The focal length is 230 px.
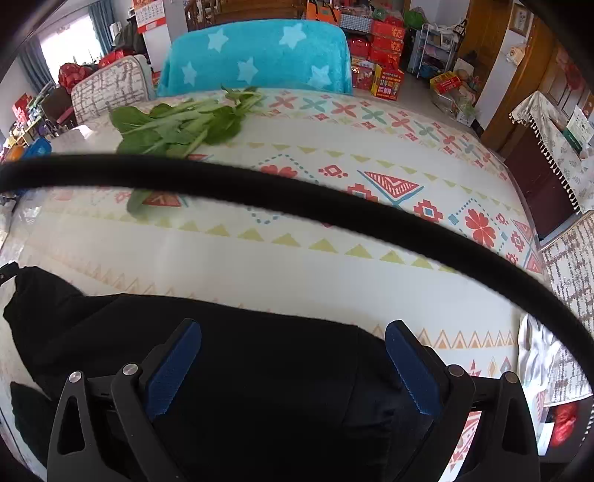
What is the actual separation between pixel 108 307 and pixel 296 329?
0.537 ft

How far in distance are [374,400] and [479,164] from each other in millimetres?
396

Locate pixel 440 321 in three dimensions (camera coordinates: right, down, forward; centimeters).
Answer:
(13.4, 6.0, 17.0)

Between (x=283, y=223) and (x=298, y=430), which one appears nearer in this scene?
(x=298, y=430)

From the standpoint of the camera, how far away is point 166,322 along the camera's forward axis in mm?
147

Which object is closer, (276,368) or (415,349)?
(415,349)

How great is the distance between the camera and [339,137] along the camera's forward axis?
0.270 meters

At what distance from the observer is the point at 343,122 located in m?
0.287

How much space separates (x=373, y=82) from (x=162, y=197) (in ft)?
7.984

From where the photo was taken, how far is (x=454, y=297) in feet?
0.588

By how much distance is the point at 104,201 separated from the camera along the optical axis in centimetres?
22.9

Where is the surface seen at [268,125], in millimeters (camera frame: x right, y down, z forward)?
(-34, -182, 281)

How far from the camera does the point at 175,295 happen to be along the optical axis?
0.590 feet

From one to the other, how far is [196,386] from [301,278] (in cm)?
11.8

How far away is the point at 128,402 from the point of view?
45mm

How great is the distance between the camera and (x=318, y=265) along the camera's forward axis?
0.193 meters

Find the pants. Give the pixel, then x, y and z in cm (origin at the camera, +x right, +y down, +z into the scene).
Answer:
(267,371), at (-1.7, 7.6, 13.5)

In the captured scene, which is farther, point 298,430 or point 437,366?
point 298,430
